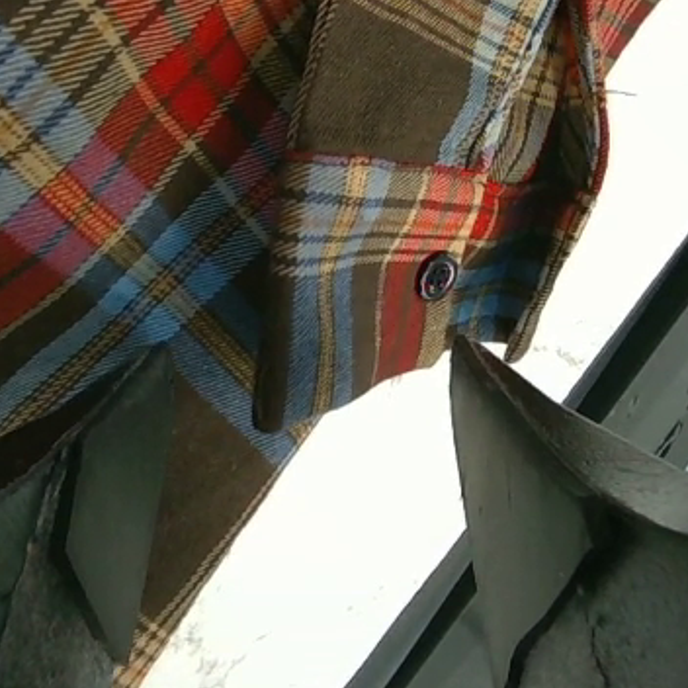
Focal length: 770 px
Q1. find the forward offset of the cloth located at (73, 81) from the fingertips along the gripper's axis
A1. 0.011 metres

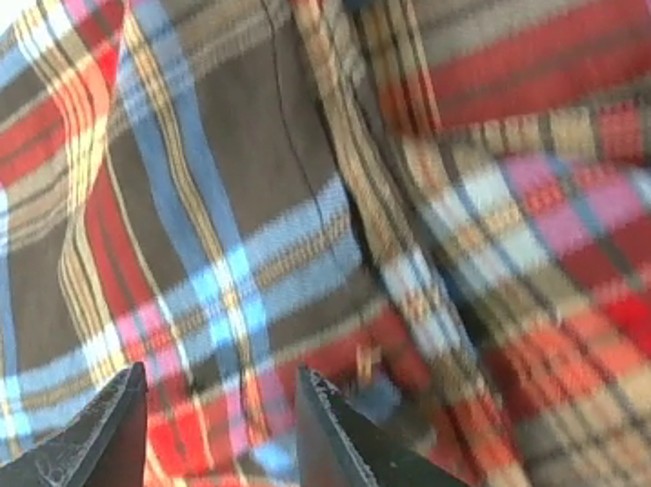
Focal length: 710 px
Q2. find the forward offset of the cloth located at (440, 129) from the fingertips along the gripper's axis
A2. 0.041 metres

